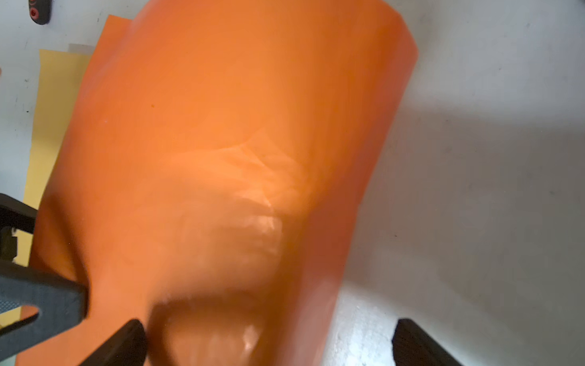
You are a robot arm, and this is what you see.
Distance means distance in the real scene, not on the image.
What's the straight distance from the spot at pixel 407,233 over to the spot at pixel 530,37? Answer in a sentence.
distance from the spot at pixel 407,233 to the spot at pixel 530,37 is roughly 0.092m
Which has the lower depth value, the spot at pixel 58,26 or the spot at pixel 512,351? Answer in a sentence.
For the spot at pixel 58,26 versus the spot at pixel 512,351, closer to the camera is the spot at pixel 512,351.
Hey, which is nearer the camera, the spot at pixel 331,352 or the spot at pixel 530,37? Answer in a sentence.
Looking at the spot at pixel 331,352 and the spot at pixel 530,37, what sits nearer the lens is the spot at pixel 530,37.
